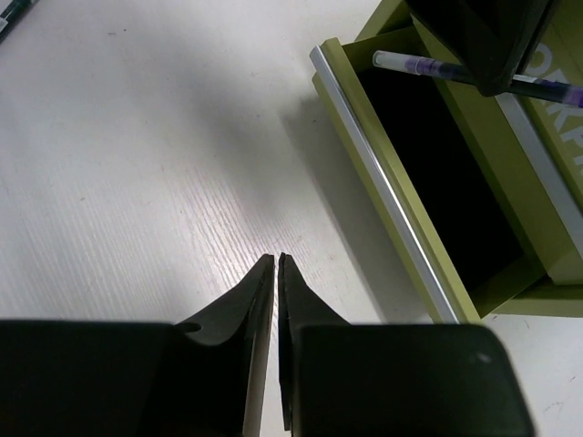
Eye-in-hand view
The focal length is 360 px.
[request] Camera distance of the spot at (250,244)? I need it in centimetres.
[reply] The spot at (250,244) sits about 29.5 centimetres away.
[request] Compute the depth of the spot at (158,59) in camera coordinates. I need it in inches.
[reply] Looks like 12.0 inches.
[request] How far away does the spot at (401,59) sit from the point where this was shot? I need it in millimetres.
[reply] It's about 233 millimetres away.
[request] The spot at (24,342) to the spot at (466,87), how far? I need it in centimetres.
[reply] They're about 29.4 centimetres apart.
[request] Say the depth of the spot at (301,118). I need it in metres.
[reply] Looks like 0.332 metres.
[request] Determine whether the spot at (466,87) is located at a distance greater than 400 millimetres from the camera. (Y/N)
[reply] N
